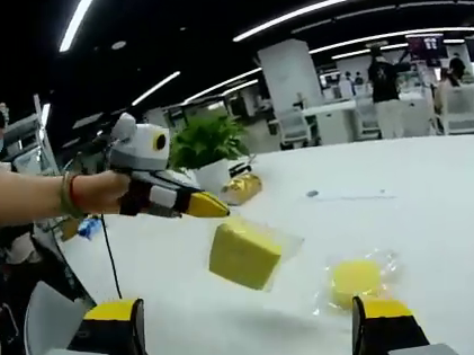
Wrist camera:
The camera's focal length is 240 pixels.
In this photo, the way the potted plant must go, left or right, to reach the round yellow block seen at (x=356, y=277) is right.
With the round yellow block seen at (x=356, y=277) as reference, camera depth of the potted plant: farther.
the on-screen vertical direction for getting the potted plant to the yellow rectangular silicone block seen at (x=246, y=254) is down
toward the yellow rectangular silicone block seen at (x=246, y=254), the camera-relative depth direction for the potted plant: closer
